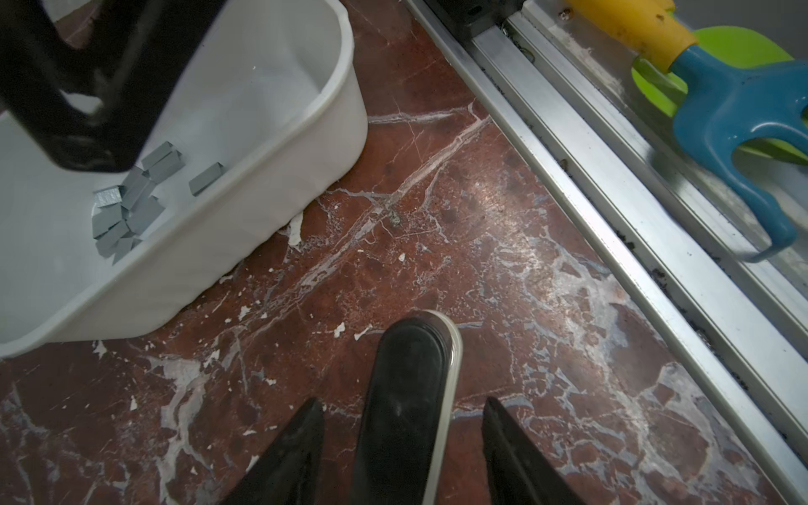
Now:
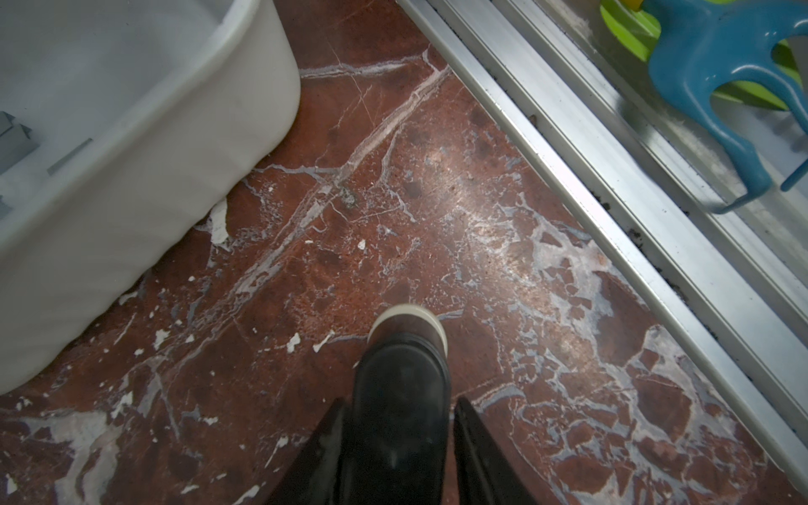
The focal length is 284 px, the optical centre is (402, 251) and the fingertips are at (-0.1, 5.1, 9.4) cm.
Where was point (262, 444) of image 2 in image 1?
[306, 407]
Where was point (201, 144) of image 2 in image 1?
[295, 171]
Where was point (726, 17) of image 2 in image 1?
[750, 81]
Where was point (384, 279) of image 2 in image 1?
[417, 287]
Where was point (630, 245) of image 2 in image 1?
[650, 283]
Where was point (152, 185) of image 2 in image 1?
[259, 198]
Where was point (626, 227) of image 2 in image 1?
[651, 267]
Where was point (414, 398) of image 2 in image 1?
[418, 366]
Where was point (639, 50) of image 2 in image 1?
[667, 107]
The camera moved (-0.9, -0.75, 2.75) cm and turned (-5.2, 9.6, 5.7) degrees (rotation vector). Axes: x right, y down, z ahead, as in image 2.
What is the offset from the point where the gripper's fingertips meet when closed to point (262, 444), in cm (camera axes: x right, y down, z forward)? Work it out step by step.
Match in image 1: (306, 407)
Lens distortion: small
Without the rotation = (306, 407) rotated by (5.2, -9.6, -5.7) degrees = (271, 395)
Shift in y = 395 - 444 = -49 px
Pixels from centre = 395 - 251 = 144 px
Depth = (focal length * move down - pixels from centre * move ahead) / shift = (284 * (-0.75) - 144 * 2.75) / (-49) = (-213 - 396) / (-49) = -609 / (-49) = 12.4 cm
Right of the camera ~ -6.2 cm
Down from the camera ~ 7.9 cm
From the fingertips = (right, down, depth) - fingertips = (-6.2, 7.9, 12.4) - (-0.1, 5.1, 9.4) = (-6.1, 2.8, 3.0) cm
Between the fingers? no
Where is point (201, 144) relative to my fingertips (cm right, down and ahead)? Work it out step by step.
Match in image 1: (295, 171)
Lens distortion: small
Without the rotation = (295, 171) rotated by (5.2, -9.6, -5.7) degrees = (222, 149)
Shift in x = 222 - 201 = 21 px
Pixels from centre = 222 - 402 = -180 px
Depth = (focal length * move right - pixels from centre * move ahead) / shift = (284 * (-0.9) - (-180) * 2.75) / 21 = (-255.6 - (-495)) / 21 = 239.4 / 21 = 11.4 cm
Right of the camera ~ -8.1 cm
Down from the camera ~ -4.0 cm
From the fingertips = (right, down, depth) - fingertips = (-8.1, -4.0, 11.4) - (-0.1, 5.1, 9.4) = (-8.0, -9.1, 2.0) cm
Between the fingers? no
